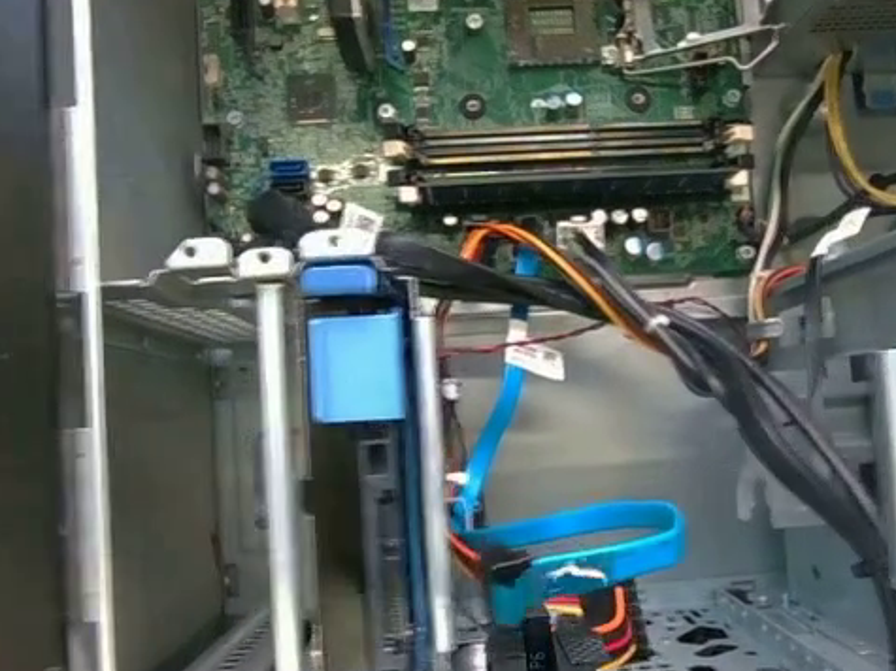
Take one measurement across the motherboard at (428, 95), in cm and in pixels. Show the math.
True span ≈ 24.2 cm
Endpoints: (204, 95), (744, 95)
Span in the image = 744 − 204 = 540 px
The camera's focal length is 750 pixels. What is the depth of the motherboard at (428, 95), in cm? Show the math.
Depth = focal length × true span / span in the image = 750 × 24.2 / 540 = 33.6 cm
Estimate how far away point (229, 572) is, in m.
0.330
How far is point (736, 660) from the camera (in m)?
0.262
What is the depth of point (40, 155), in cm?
16.9
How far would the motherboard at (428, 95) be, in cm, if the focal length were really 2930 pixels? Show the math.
Depth = focal length × true span / span in the image = 2930 × 24.2 / 540 = 131.3 cm
